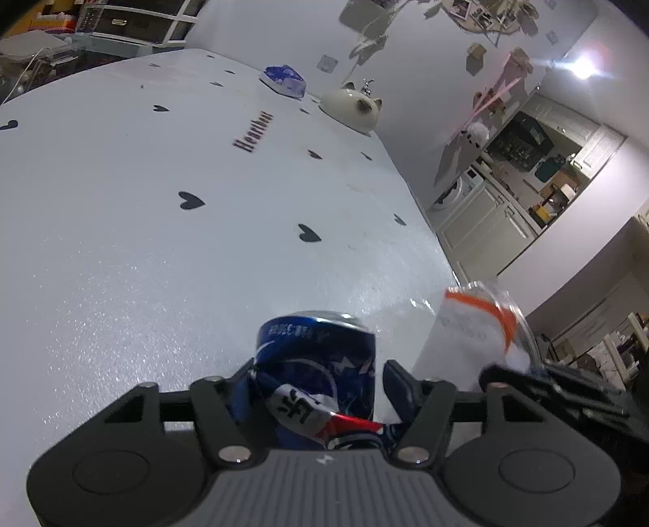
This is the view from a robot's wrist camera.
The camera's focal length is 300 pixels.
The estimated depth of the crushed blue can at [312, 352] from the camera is 13cm.
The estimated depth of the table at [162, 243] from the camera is 19cm.
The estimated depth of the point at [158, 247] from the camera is 18cm.
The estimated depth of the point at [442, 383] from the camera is 10cm.
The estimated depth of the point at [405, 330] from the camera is 28cm.
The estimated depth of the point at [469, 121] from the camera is 89cm.
